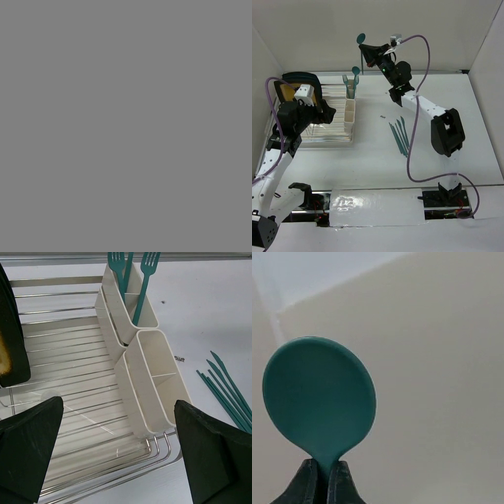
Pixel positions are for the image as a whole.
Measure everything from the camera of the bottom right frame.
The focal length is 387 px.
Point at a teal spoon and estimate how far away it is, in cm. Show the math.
Location: (319, 398)
Endpoints: (277, 349), (360, 441)
Size in pixels = √((360 − 277)² + (441 − 349)²) = 124 px
True size ≈ 4.4 cm
Depth = focal length × true size / size in pixels = 387 × 4.4 / 124 = 13.7 cm
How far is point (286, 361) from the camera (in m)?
0.136
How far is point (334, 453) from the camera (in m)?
0.143
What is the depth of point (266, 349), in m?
0.714
